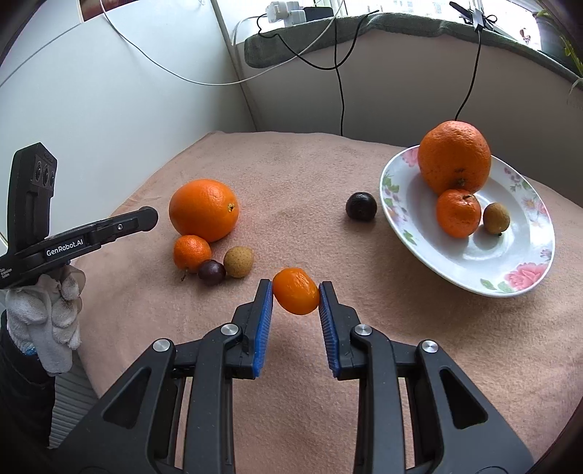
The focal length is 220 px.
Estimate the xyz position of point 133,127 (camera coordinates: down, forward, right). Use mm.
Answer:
(-190, 305, -295)

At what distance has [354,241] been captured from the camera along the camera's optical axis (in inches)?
7.18

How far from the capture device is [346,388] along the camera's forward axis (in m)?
0.11

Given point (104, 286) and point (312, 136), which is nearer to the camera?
point (104, 286)

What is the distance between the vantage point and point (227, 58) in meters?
0.41

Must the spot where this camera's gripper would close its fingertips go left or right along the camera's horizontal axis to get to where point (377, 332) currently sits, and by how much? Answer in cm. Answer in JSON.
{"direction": "right", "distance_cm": 3.2}

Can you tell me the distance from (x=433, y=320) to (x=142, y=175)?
484 millimetres

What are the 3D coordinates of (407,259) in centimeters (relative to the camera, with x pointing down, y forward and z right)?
(2.3, 15.8, 9.0)

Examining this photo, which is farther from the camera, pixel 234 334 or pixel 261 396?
pixel 261 396

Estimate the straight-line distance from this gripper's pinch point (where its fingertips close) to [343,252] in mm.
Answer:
66

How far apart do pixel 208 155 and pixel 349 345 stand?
39.4 centimetres

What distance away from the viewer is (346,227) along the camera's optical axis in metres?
0.19

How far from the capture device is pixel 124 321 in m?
0.17

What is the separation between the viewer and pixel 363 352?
0.231 ft

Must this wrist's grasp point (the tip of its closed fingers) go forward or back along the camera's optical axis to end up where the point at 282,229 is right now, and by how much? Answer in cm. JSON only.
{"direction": "forward", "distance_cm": 8.3}

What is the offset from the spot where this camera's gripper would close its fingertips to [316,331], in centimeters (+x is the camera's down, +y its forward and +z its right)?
(3.1, 0.9, 1.4)

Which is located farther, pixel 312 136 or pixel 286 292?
pixel 312 136

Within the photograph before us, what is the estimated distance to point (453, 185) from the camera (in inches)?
5.93

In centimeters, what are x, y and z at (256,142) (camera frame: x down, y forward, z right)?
(-14.9, 35.7, -6.1)

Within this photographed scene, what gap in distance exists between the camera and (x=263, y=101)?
0.49 metres

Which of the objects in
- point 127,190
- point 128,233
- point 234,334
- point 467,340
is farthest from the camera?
point 127,190

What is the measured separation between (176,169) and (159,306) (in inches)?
11.45

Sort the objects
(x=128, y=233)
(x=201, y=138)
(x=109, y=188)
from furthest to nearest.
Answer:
(x=201, y=138)
(x=109, y=188)
(x=128, y=233)

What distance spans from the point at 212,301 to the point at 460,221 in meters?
0.21

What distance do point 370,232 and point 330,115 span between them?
13.36 inches

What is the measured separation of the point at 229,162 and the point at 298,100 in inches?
9.30

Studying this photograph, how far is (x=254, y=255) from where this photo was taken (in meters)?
0.20
